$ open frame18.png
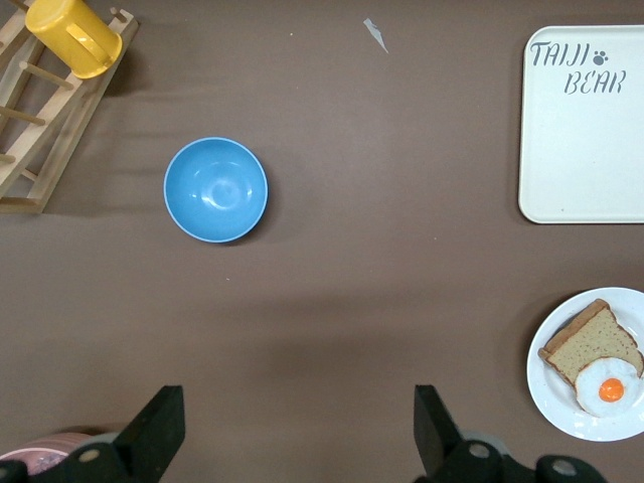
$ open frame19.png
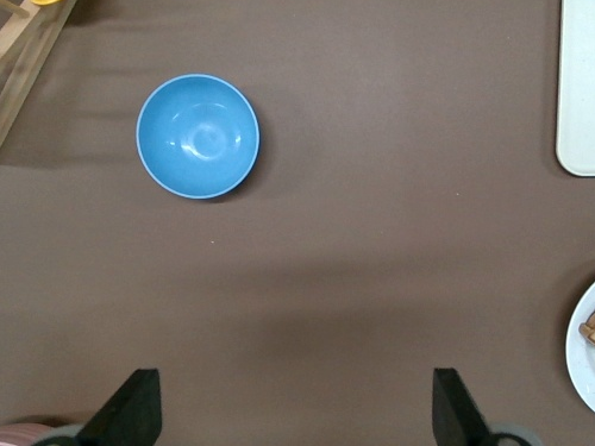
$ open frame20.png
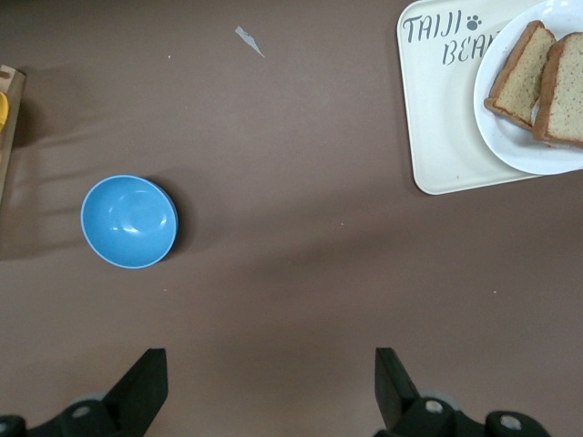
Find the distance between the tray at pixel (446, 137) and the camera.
51.3cm
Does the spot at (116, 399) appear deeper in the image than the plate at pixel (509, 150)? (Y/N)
N
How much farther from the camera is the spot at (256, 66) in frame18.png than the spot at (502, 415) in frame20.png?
44.1cm
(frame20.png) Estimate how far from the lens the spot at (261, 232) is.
54.6cm
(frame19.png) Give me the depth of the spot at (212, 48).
54.4cm
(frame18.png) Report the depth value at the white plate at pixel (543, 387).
54.5cm
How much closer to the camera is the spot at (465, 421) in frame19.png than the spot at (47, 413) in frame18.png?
46.7cm
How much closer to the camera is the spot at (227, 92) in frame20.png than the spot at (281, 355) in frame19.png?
7.7cm
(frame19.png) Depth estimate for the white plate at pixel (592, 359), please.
53.3cm
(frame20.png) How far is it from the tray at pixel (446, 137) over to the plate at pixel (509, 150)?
9.4cm
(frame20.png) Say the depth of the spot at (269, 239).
54.9cm
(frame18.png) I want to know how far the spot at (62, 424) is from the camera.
58.4cm
